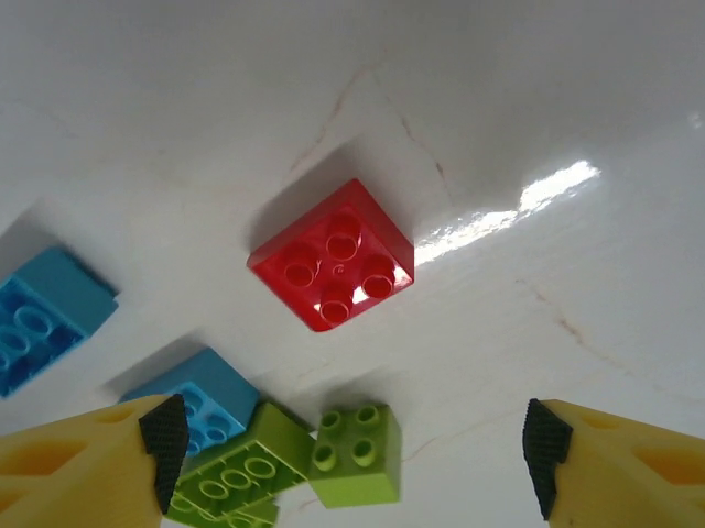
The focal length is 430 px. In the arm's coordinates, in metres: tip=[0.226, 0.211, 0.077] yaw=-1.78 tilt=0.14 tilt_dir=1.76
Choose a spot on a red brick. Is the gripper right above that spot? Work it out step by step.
Red brick: pixel (332, 255)
Spot straight below the gripper: (374, 306)
Offset right in the image ≈ -0.012 m
Offset up in the image ≈ 0.019 m
Image right, in the arm's axes = (cos(yaw), sin(yaw)) = (cos(-1.78), sin(-1.78)) = (-0.208, -0.978)
Image up, in the arm's axes = (-sin(yaw), cos(yaw)) = (0.978, -0.208)
Move = offset right · image right + offset up · image up = -0.012 · (-0.208, -0.978) + 0.019 · (0.978, -0.208) = (0.021, 0.008) m
New position = tip + move = (0.226, 0.211) + (0.021, 0.008) = (0.247, 0.219) m
Length of the move = √(0.021² + 0.008²) = 0.022 m
Lined up (within 0.02 m)? 0.022 ≥ 0.02, so no
